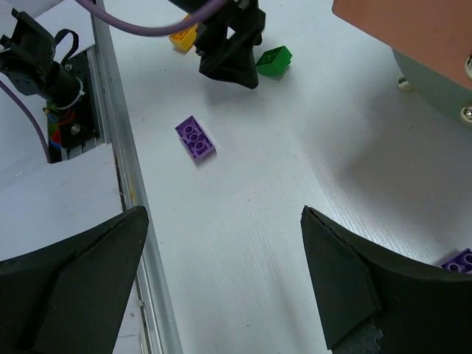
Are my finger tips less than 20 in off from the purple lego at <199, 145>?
Yes.
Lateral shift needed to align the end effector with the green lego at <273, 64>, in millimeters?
53 to the right
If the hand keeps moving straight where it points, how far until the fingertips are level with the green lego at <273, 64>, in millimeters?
280
